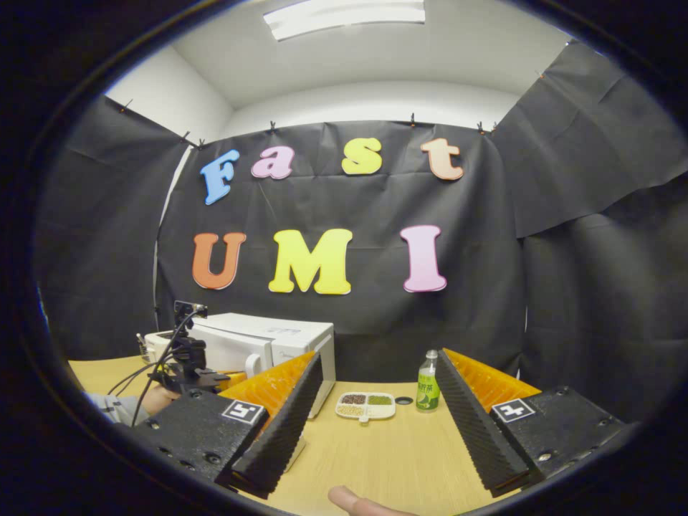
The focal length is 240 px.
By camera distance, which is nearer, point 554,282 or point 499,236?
point 554,282

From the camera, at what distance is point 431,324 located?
0.835 m

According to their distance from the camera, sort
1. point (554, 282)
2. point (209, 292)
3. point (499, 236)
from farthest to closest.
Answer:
point (209, 292) → point (499, 236) → point (554, 282)

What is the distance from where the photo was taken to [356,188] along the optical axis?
1007mm

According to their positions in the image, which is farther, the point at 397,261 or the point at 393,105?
the point at 393,105

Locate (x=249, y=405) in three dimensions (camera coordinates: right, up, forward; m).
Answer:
(-0.043, -0.070, 0.072)

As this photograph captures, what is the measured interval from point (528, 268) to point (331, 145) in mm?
1139

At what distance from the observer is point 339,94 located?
3.831 ft

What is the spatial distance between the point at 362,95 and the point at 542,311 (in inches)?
65.87

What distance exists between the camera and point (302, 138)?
1074 millimetres

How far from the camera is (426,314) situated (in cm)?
84.6

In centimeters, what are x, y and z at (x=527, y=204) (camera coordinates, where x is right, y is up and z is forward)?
(74.6, 26.1, 70.2)

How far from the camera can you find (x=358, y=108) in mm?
1129

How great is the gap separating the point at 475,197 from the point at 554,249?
1.494ft

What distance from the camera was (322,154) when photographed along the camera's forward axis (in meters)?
1.053

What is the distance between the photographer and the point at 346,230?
0.993 m

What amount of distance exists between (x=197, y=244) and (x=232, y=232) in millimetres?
222
